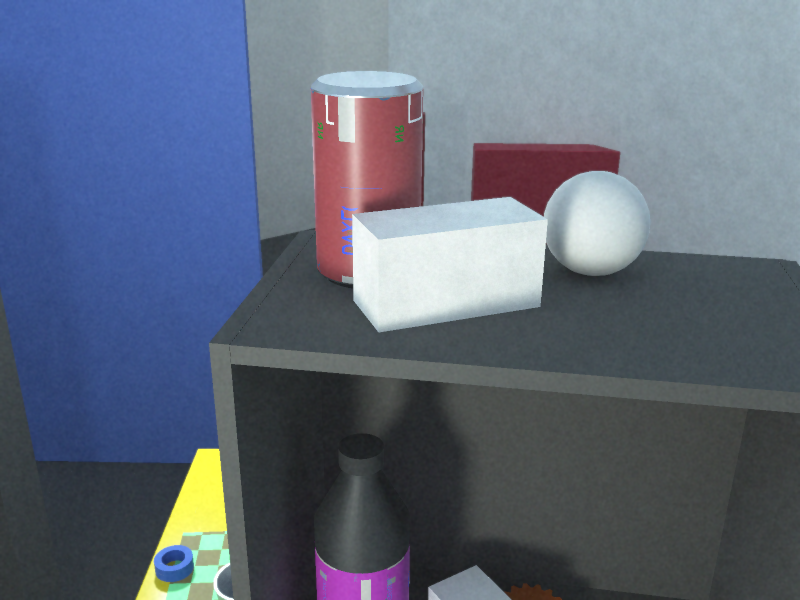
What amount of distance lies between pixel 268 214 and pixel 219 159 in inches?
95.18

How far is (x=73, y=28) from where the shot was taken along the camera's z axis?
2239 millimetres

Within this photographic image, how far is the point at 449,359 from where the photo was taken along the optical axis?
432 millimetres

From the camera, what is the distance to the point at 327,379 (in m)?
0.658

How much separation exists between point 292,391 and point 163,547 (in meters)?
0.737

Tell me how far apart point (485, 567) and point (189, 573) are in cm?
58.8

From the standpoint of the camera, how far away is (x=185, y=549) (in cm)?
116.7

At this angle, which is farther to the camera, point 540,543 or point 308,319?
point 540,543

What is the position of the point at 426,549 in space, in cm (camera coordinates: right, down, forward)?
(2.3, 21.2, 71.1)

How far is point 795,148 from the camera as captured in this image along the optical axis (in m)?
3.061

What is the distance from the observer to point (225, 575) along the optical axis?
3.462ft

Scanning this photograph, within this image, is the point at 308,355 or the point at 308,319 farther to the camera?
the point at 308,319

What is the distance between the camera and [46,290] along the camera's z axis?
2.556 meters

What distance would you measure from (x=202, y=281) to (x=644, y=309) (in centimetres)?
217.6

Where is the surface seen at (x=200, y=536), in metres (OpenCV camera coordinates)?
(-0.291, 0.345, 1.220)

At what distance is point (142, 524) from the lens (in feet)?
8.287
